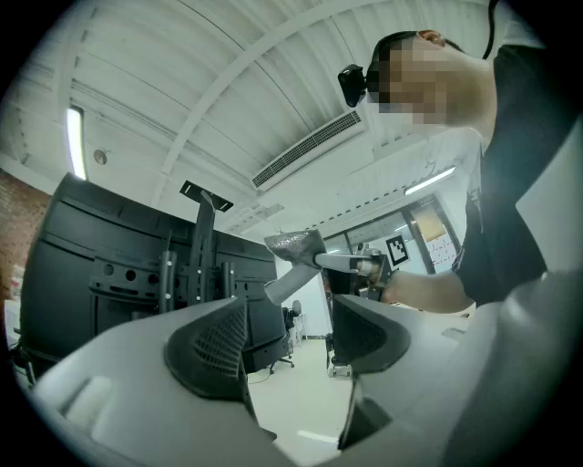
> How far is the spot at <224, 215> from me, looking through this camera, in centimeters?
roughly 242.4 centimeters
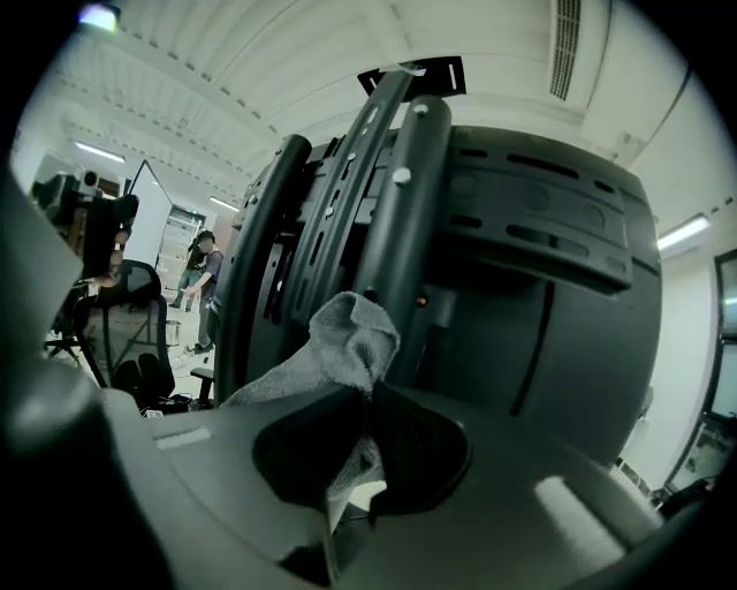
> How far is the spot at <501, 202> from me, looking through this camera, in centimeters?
roughly 11.9 centimeters
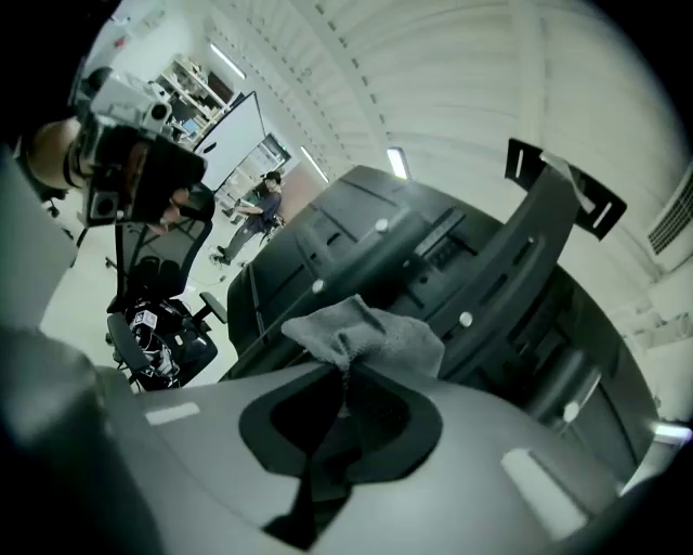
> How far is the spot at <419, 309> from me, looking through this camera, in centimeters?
roughly 16.4 centimeters
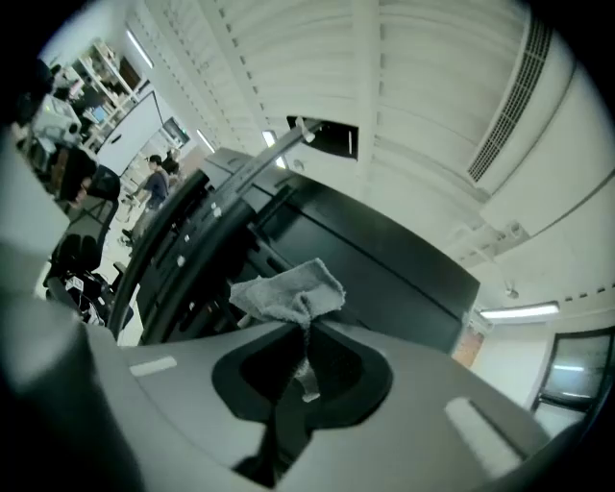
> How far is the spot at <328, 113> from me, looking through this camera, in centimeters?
roughly 127.0 centimeters
